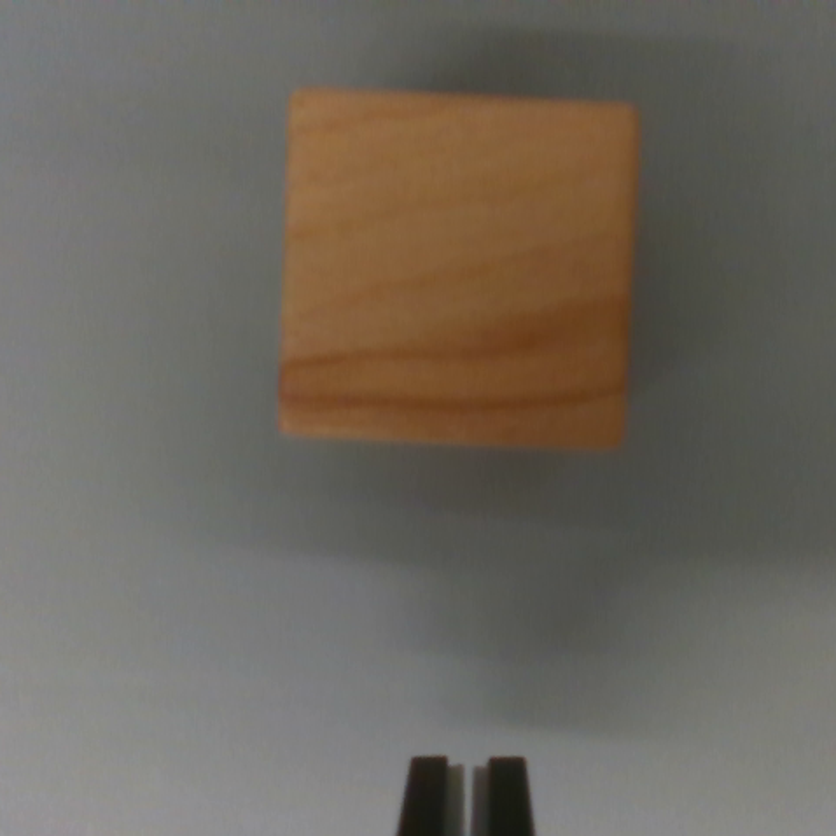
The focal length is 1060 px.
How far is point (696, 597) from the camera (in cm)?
17.9
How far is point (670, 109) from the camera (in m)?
0.176
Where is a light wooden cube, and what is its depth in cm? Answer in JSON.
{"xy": [457, 270], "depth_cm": 13.3}
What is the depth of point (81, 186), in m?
0.175
